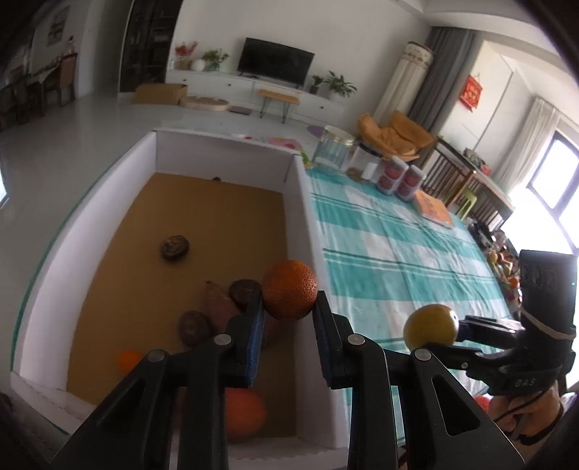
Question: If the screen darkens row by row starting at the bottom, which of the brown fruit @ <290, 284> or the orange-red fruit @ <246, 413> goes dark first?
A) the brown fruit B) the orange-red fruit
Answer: B) the orange-red fruit

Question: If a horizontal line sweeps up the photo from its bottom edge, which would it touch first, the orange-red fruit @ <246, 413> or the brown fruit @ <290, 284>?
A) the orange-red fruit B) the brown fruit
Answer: A) the orange-red fruit

